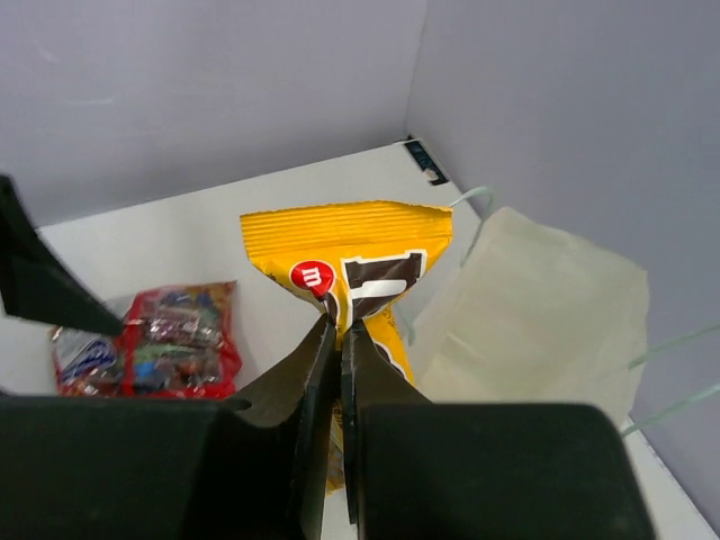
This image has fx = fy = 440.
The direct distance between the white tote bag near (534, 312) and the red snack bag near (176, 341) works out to 36.1 cm.
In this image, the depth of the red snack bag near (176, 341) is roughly 46.2 cm.
